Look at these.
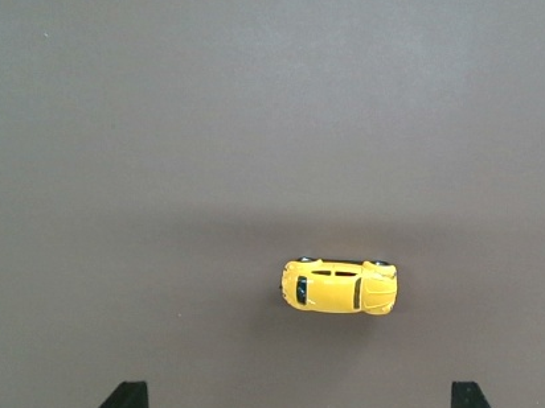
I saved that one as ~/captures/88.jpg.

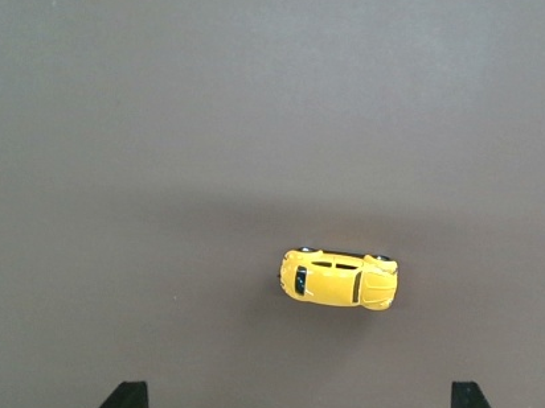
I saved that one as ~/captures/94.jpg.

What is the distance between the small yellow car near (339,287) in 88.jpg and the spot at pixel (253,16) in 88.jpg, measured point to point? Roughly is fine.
25 cm
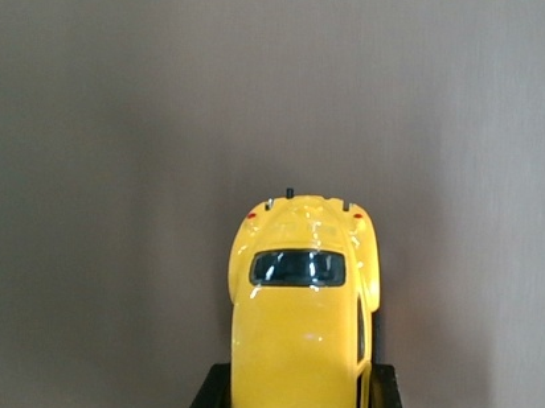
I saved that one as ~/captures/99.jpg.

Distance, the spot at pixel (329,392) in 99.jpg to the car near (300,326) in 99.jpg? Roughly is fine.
2 cm
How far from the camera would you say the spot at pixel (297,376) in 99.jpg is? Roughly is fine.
13 cm
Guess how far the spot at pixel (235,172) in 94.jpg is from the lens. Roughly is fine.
47 cm
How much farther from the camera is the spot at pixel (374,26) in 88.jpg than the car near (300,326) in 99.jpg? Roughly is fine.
31 cm
